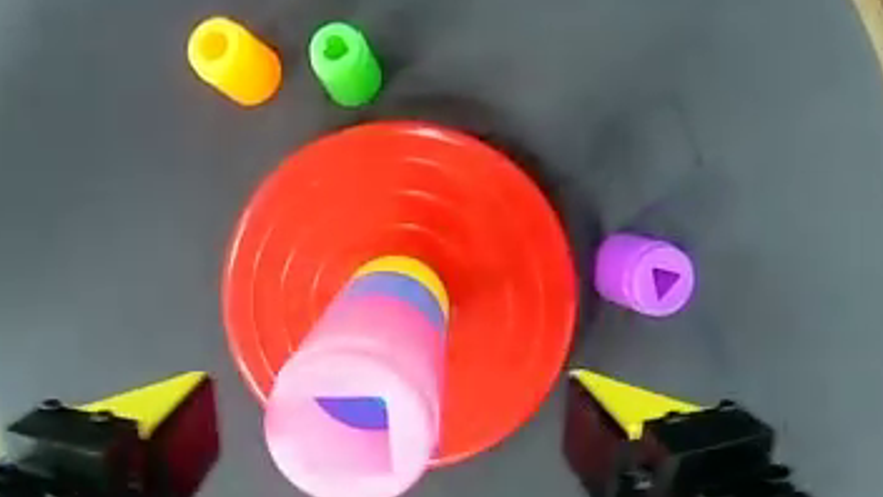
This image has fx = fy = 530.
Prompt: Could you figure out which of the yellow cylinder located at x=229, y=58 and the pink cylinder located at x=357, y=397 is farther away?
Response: yellow cylinder

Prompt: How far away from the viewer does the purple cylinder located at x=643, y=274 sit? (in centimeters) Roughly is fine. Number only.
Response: 21

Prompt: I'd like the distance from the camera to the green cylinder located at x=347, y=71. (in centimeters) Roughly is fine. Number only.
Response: 22

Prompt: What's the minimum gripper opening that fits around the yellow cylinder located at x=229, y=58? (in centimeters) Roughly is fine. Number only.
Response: 3

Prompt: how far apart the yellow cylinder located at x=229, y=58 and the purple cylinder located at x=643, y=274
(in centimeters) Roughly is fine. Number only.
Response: 20

